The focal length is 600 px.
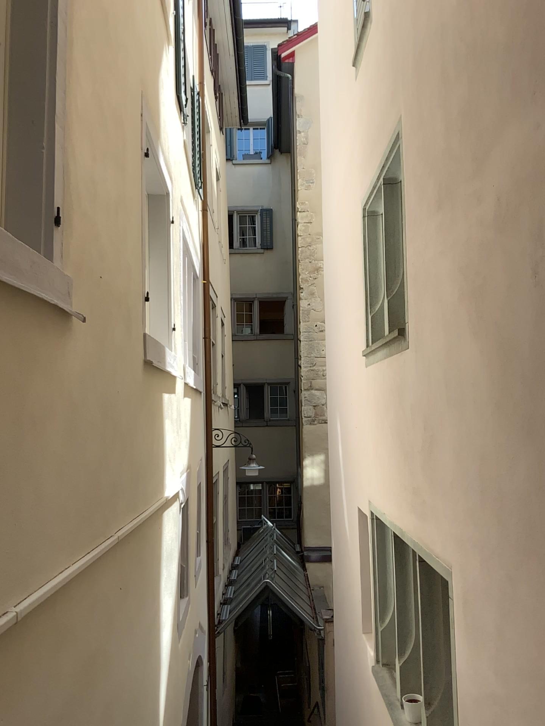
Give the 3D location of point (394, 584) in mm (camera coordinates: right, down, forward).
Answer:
(806, 1490, 4031)

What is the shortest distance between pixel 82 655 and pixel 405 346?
8.07 ft

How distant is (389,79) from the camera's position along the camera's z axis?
4.04m

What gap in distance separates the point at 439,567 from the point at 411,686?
122 centimetres

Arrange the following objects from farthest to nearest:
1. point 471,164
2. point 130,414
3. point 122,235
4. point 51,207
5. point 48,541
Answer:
point 130,414 → point 122,235 → point 471,164 → point 51,207 → point 48,541

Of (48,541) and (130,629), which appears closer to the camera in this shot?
(48,541)

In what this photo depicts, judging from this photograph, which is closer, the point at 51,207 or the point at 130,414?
the point at 51,207

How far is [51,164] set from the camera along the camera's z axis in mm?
2158

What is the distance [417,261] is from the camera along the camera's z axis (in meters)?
3.43

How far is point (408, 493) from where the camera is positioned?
146 inches

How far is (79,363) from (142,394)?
1.30 m

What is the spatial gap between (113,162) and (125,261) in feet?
1.59

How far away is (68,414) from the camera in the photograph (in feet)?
7.31

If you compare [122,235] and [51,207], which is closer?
[51,207]

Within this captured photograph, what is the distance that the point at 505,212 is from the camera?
7.18ft

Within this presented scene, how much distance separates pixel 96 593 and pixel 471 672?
163 centimetres

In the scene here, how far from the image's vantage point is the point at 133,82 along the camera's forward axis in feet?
11.3

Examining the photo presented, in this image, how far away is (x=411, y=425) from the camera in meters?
3.63

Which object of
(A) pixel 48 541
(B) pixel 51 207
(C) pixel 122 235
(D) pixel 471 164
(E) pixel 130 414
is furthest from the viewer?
(E) pixel 130 414

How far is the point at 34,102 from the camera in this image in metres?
2.15

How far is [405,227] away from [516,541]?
2133 mm

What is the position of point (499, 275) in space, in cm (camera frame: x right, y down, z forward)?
(85, -32, 226)

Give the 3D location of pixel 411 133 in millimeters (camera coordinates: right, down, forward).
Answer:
(777, -1282, 3404)
